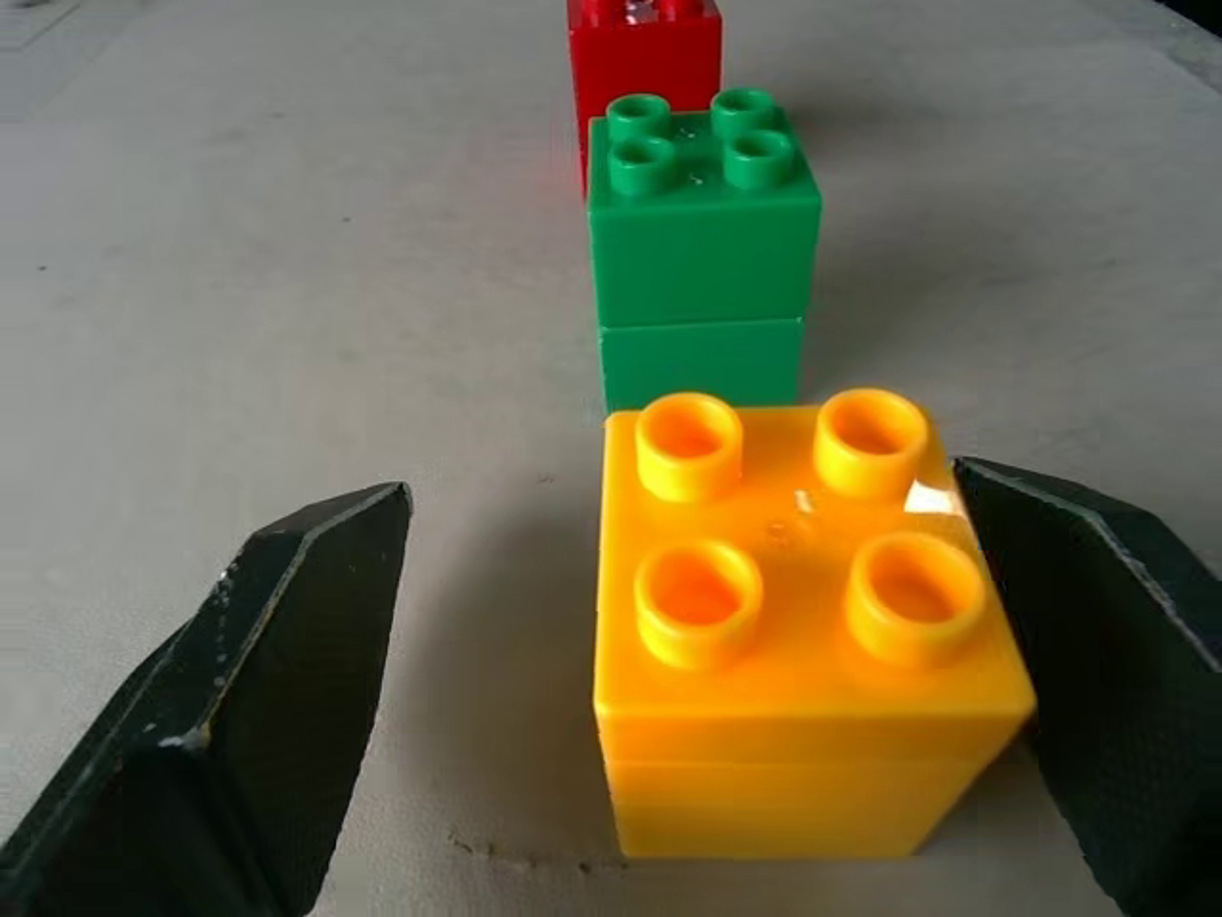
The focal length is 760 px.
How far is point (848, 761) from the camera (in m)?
0.07
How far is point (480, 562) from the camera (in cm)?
10.9
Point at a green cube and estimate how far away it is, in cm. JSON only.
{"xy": [707, 205], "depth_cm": 10.1}
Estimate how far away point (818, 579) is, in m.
0.07
